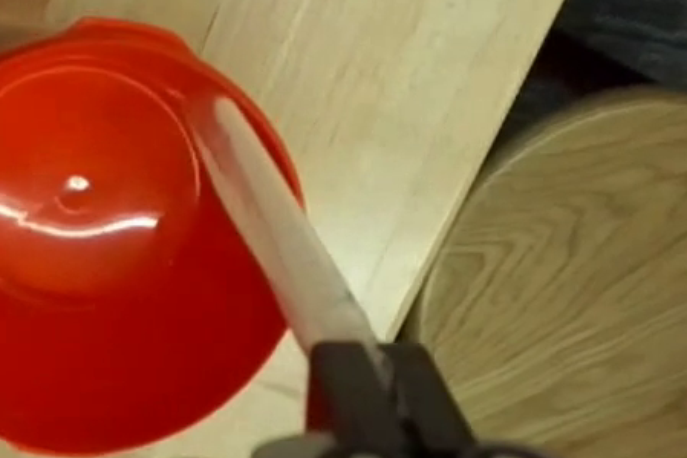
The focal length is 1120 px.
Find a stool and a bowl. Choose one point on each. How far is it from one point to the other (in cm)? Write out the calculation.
Stool: at (621, 293), depth ≈ 83.6 cm
Bowl: at (71, 383), depth ≈ 41.7 cm
Gap in the image plane ≈ 37.2 cm
Depth gap = 83.6 - 41.7 = 41.9 cm
Straight-line distance = √(gap in the image plane² + depth gap²) = √(37.2² + 41.9²) = 56.0 cm
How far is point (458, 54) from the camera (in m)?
0.429
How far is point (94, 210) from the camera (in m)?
0.428
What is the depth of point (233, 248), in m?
0.403
